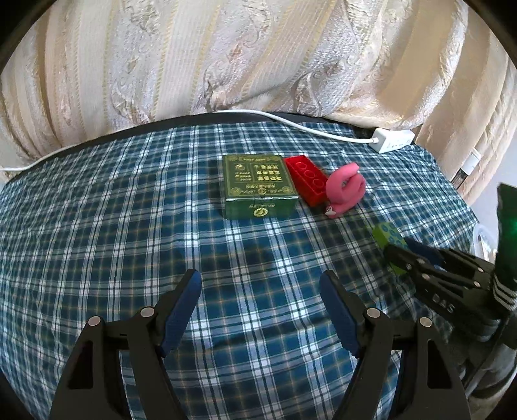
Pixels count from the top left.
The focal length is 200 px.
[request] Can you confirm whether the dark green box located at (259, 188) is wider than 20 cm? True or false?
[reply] False.
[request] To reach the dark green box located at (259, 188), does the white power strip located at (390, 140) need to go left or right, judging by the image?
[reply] Left.
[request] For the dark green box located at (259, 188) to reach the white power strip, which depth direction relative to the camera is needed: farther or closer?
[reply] Farther.
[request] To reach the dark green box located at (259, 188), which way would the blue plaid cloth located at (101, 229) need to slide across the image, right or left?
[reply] Right.
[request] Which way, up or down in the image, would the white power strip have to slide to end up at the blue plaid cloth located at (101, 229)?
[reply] Down.
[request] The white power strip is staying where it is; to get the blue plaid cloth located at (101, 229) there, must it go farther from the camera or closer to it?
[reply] Farther.
